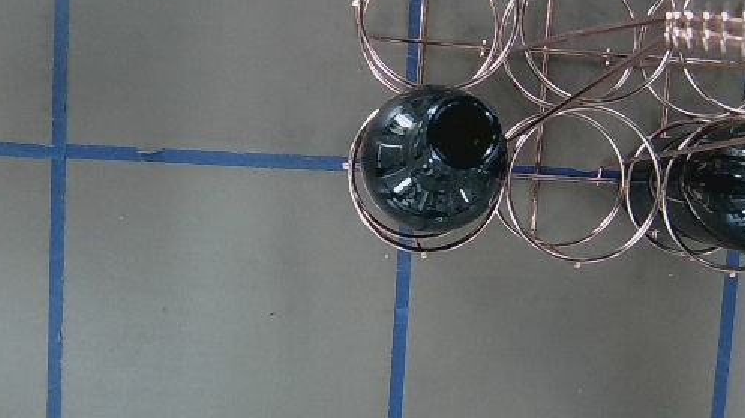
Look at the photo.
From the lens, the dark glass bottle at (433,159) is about 238 mm away.
